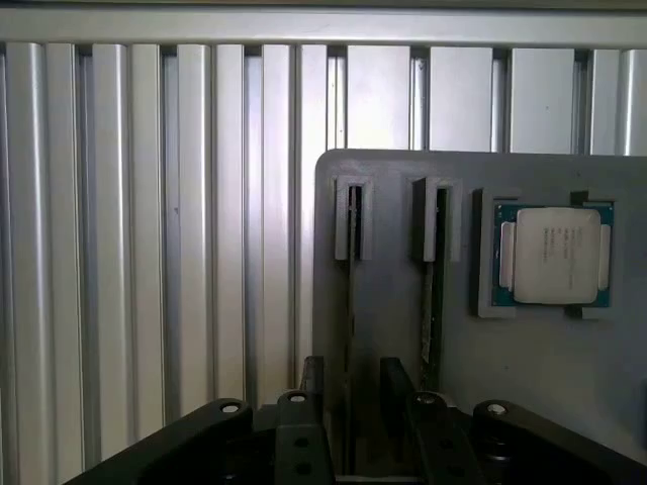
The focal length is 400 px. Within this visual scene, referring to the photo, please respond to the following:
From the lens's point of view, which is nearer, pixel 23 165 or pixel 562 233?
pixel 562 233

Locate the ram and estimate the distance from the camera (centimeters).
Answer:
[351,311], 18.4 centimeters

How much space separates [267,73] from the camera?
0.629 ft

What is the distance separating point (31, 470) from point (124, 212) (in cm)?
13.8

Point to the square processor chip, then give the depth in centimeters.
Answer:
[551,254], 17.2 centimeters

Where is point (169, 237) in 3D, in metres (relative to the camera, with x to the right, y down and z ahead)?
(-0.076, -0.005, 0.198)

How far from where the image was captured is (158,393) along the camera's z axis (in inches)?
7.77

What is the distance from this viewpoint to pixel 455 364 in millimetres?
188

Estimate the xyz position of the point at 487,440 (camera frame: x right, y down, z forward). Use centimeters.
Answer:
(4.0, 4.7, 9.6)

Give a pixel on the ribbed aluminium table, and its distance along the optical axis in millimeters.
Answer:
(153,254), 195 millimeters

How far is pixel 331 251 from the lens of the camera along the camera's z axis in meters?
0.184

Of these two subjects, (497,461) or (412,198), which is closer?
(497,461)

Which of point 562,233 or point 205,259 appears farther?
point 205,259

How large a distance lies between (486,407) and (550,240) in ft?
0.334

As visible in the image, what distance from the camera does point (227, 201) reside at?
195 mm

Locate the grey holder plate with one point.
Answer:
[389, 304]

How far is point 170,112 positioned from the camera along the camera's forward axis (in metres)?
0.195

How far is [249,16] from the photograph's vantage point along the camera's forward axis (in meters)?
0.190

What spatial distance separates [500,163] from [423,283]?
0.067 metres

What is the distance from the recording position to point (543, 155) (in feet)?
0.608

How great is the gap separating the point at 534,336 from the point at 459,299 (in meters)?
0.041
